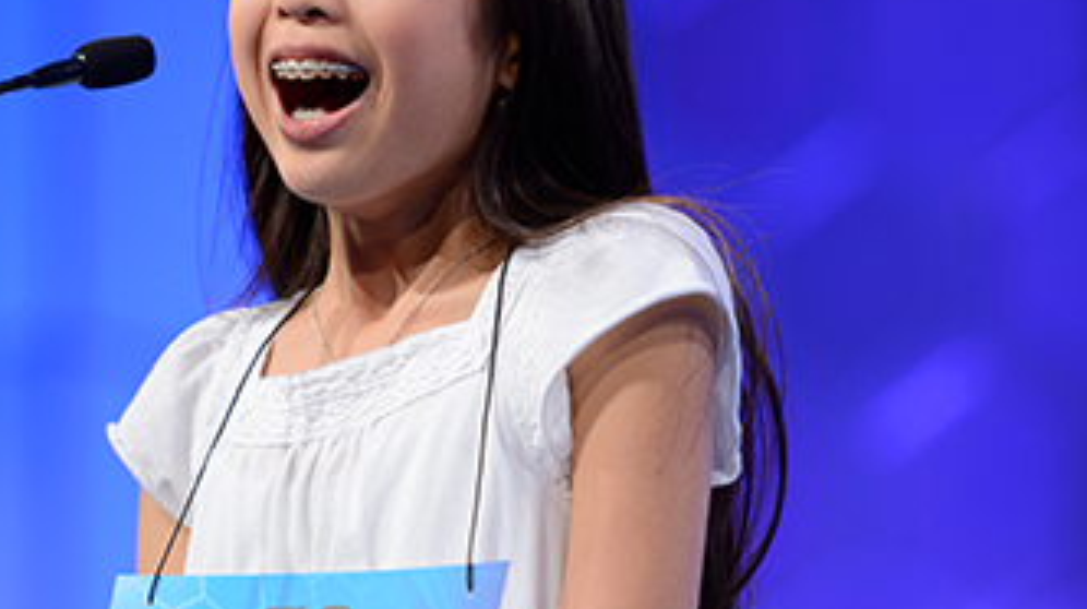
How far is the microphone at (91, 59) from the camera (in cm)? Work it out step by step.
Edges: (25, 78), (156, 60)
Physical span across the view ~ 5.5 cm
Apparent span = sqrt((156 - 25)**2 + (78 - 60)**2) = 132 px
Focal length ~ 7770 px
Distance from the camera = focal length * physical span / apparent span = 7770 * 5.5 / 132 = 323.8 cm
